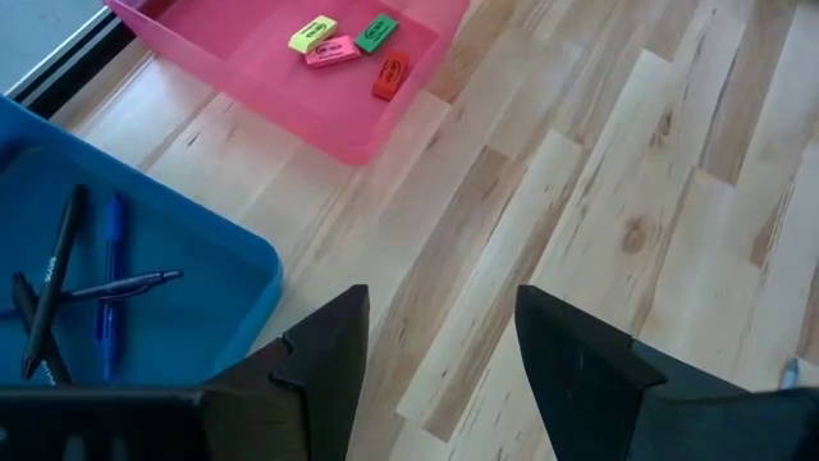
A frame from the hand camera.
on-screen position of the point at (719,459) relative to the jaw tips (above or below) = below
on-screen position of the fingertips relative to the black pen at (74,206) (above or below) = below
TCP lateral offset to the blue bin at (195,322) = left: 17.0 cm
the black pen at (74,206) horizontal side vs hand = left
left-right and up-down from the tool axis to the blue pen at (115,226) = left: 23.5 cm, then down: 4.4 cm
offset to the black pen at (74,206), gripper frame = left: 26.7 cm, then down: 3.1 cm, then forward: 20.2 cm
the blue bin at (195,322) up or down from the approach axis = down
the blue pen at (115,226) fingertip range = 31.0 cm
